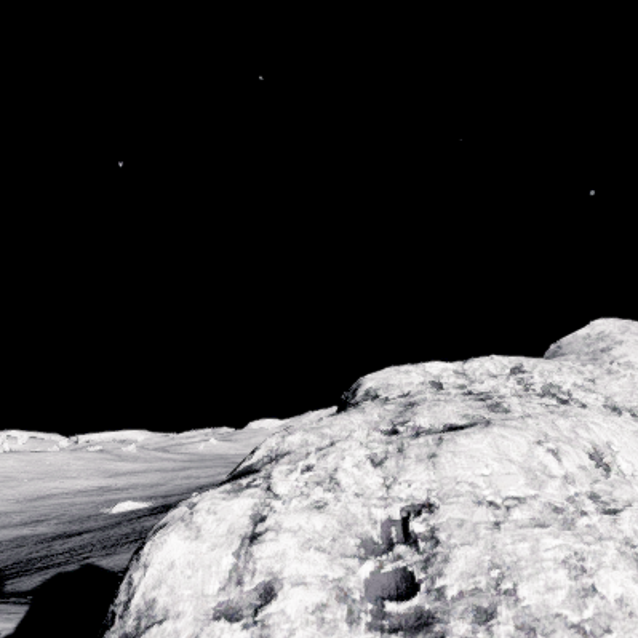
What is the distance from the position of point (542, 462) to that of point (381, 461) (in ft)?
1.14

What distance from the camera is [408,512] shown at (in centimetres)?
96

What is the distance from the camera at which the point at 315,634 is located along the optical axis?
80 centimetres

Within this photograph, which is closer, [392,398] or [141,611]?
[141,611]

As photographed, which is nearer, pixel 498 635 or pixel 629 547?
pixel 498 635

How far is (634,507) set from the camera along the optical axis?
927 millimetres

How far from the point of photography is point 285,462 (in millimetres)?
1206

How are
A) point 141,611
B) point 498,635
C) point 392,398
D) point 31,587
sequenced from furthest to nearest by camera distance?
point 31,587
point 392,398
point 141,611
point 498,635

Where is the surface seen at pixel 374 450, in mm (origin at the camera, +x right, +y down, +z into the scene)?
(135, 312, 1160)

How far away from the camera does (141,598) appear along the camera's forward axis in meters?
0.96

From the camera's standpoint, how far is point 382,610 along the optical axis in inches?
32.7

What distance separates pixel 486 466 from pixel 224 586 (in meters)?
0.54

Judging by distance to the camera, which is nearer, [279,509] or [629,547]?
[629,547]

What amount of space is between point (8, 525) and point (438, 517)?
80.8 metres

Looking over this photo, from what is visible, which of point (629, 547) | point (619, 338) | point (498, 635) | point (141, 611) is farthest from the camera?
point (619, 338)

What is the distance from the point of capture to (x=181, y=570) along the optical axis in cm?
95

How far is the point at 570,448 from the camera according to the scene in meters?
1.11

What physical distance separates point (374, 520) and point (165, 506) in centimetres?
7029

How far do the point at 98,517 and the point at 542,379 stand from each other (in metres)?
74.3

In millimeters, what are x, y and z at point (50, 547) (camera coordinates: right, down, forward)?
(-20976, 18629, 43154)

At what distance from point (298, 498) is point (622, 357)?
1521mm

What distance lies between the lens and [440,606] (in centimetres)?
79

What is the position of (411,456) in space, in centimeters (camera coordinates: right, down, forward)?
(21, 31, 110)
